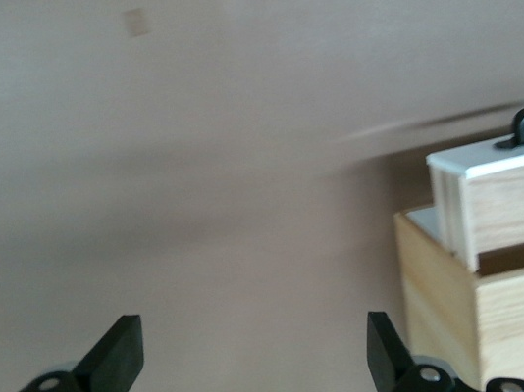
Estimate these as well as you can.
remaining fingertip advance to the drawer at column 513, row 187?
about 9.3 in
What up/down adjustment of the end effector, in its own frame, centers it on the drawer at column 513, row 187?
up: 1.2 in
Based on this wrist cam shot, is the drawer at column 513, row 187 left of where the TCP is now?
no
